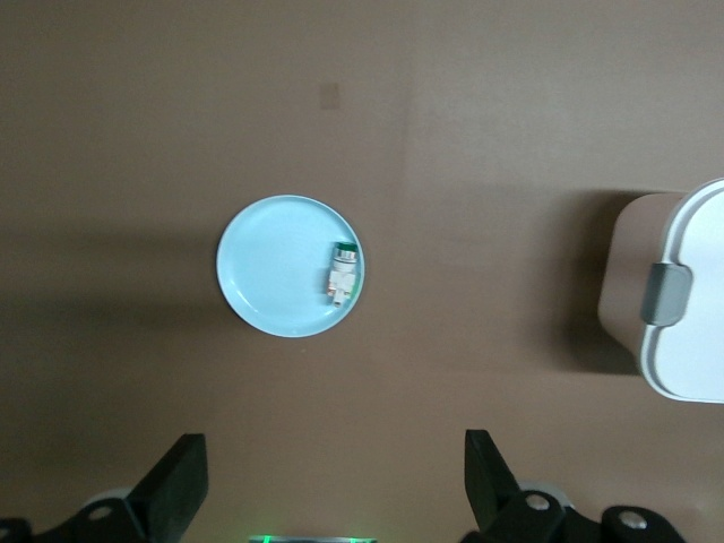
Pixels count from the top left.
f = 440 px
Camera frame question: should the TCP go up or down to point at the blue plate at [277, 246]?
Up
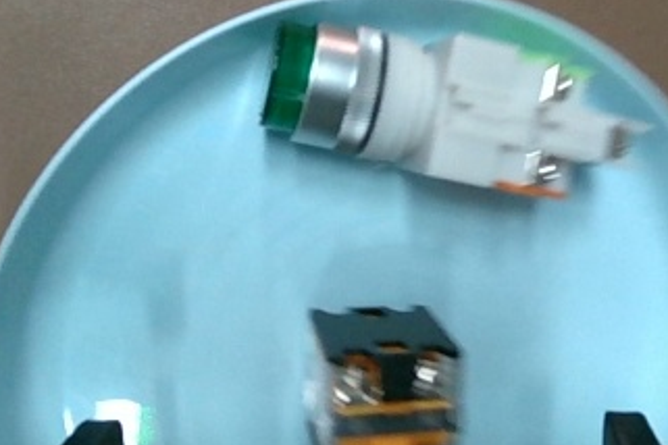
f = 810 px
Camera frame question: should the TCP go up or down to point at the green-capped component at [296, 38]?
Up
